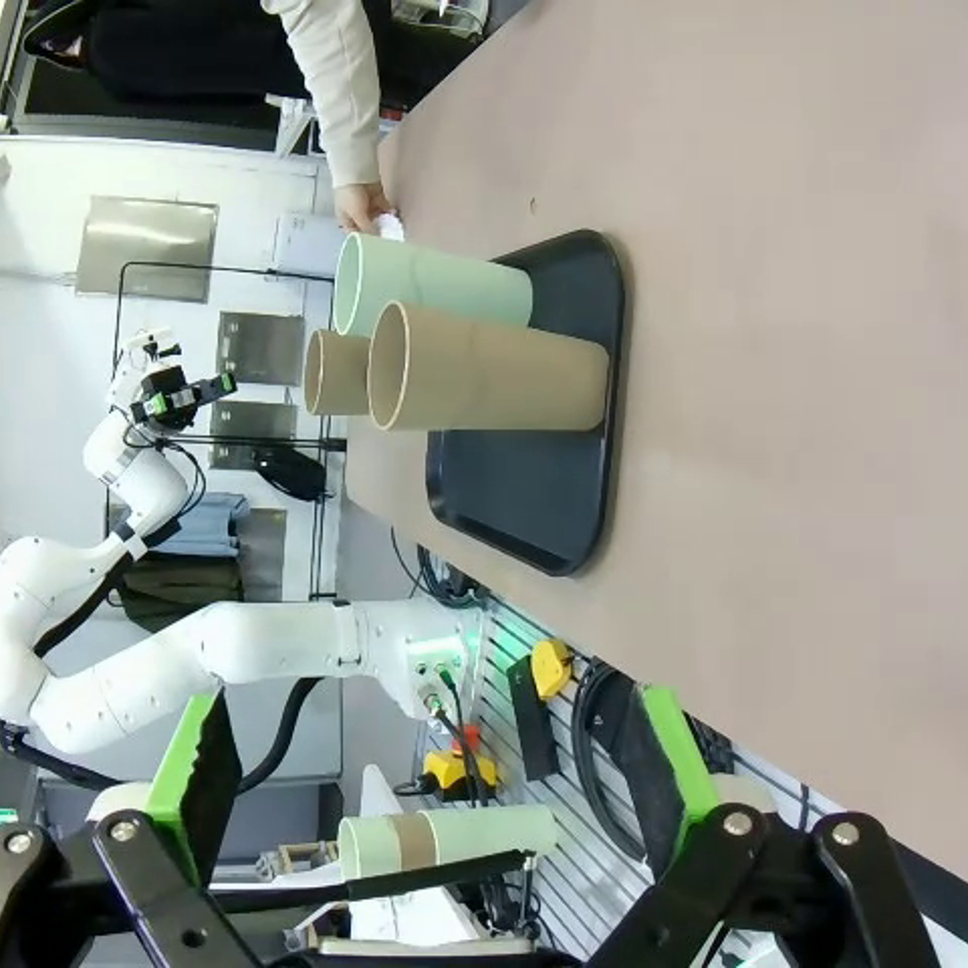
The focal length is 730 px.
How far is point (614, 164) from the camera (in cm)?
49.2
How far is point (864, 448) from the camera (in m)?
0.300
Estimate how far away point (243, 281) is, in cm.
399.0
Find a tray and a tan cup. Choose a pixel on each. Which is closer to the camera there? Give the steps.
Tray: at (525, 493), depth ~ 61.3 cm
Tan cup: at (444, 372), depth ~ 44.0 cm
Comparison: 44.0 < 61.3
Closer: tan cup
